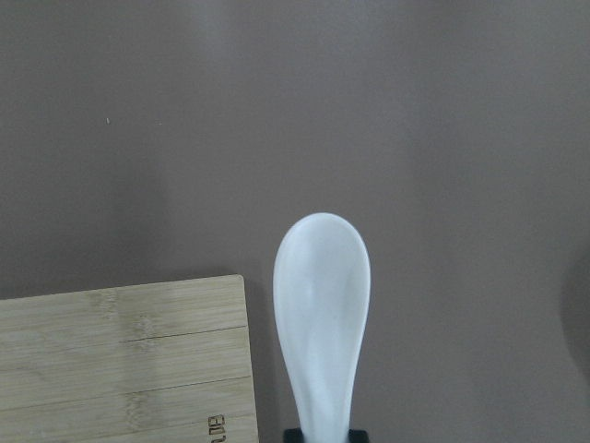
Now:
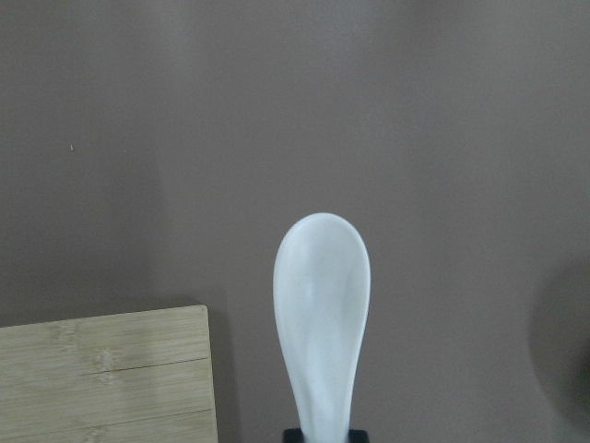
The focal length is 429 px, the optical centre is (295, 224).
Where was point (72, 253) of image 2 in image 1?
[110, 224]
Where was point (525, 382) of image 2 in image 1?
[557, 354]
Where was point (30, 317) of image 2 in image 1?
[71, 287]
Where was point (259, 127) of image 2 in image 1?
[290, 101]
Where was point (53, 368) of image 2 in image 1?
[95, 335]
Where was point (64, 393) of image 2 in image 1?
[107, 359]
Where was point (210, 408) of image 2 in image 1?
[249, 375]
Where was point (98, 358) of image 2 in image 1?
[139, 325]
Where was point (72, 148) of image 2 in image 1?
[107, 121]
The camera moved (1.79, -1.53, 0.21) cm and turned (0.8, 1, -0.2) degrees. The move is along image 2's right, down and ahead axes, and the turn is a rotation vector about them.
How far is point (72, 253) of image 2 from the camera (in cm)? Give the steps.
Match in image 1: (110, 224)
Lens distortion: small
Corrected for the turn = (110, 224) rotated by (-0.8, -1, 0.2) degrees = (101, 229)
Shift in x = 101 - 72 = 29 px
Pixels from centre = 101 - 295 = -194 px
Depth = (focal length * move right - pixels from centre * move ahead) / shift = (429 * 1.79 - (-194) * 0.21) / 29 = (767.91 - (-40.74)) / 29 = 808.65 / 29 = 27.9 cm
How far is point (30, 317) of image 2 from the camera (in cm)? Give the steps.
Match in image 1: (71, 287)
Lens distortion: small
Corrected for the turn = (71, 287) rotated by (-0.8, -1, 0.2) degrees = (61, 293)
Shift in x = 61 - 30 = 31 px
Pixels from centre = 61 - 295 = -234 px
Depth = (focal length * move right - pixels from centre * move ahead) / shift = (429 * 1.79 - (-234) * 0.21) / 31 = (767.91 - (-49.14)) / 31 = 817.05 / 31 = 26.4 cm
